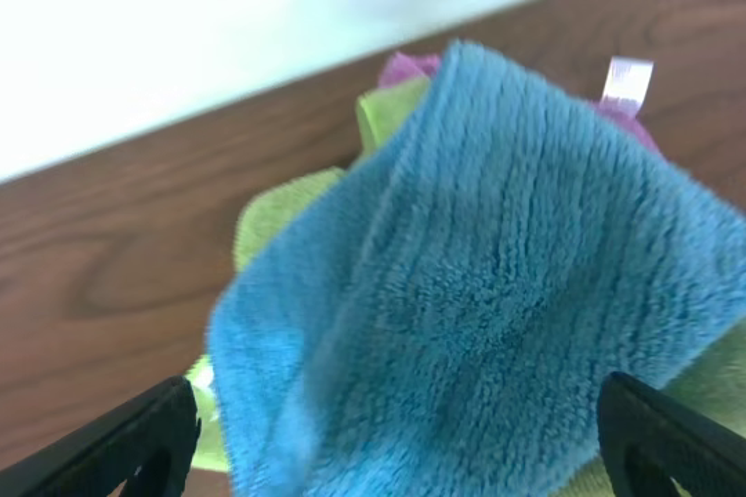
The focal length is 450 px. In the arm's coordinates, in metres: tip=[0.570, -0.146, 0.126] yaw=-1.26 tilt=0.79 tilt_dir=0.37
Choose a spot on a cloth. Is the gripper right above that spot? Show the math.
Cloth: pixel (409, 378)
Going straight down, the gripper lands at: (396, 412)
Error right in the image ≈ 0.004 m
Error up in the image ≈ 0.009 m
Image right, in the arm's axes = (cos(yaw), sin(yaw)) = (cos(-1.26), sin(-1.26)) = (0.306, -0.952)
Image up, in the arm's axes = (-sin(yaw), cos(yaw)) = (0.952, 0.306)
Move = error right × image right + error up × image up = 0.004 × (0.306, -0.952) + 0.009 × (0.952, 0.306) = (0.010, -0.001) m
Target = tip + move = (0.570, -0.146) + (0.010, -0.001) = (0.580, -0.147) m
Length of the move = √(0.010² + (-0.001)²) = 0.010 m
Lined up (within 0.02 m)? 0.010 < 0.02, so yes
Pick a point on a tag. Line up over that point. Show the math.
Tag: pixel (630, 71)
Going straight down, the gripper lands at: (396, 412)
Error right in the image ≈ 0.123 m
Error up in the image ≈ 0.175 m
Image right, in the arm's axes = (cos(yaw), sin(yaw)) = (cos(-1.26), sin(-1.26)) = (0.306, -0.952)
Image up, in the arm's axes = (-sin(yaw), cos(yaw)) = (0.952, 0.306)
Move = error right × image right + error up × image up = 0.123 × (0.306, -0.952) + 0.175 × (0.952, 0.306) = (0.204, -0.064) m
Target = tip + move = (0.570, -0.146) + (0.204, -0.064) = (0.774, -0.210) m
Length of the move = √(0.204² + (-0.064)²) = 0.214 m
Lined up already (within 0.02 m)? 0.214 ≥ 0.02, so no
